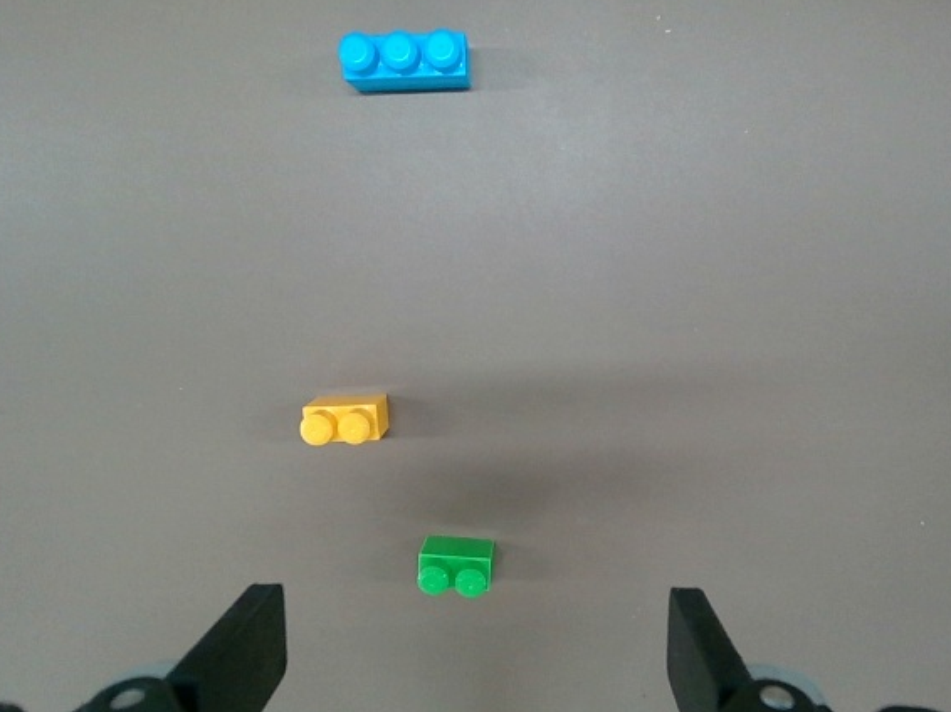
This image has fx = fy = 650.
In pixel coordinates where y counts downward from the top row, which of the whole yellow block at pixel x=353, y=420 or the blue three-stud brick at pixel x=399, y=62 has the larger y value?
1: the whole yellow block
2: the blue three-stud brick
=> 1
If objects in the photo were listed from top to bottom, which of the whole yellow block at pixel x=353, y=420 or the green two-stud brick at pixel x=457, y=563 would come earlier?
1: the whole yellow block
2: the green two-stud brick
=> 1
